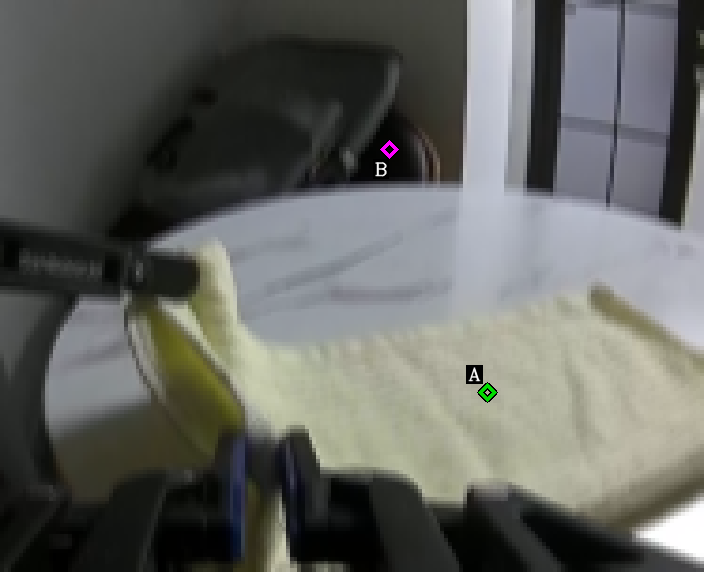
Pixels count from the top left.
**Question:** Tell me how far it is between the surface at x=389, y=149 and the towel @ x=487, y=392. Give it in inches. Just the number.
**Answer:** 28.4

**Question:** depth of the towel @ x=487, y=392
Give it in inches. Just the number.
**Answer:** 12.0

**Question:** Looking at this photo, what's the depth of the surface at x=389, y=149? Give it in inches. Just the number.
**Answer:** 38.5

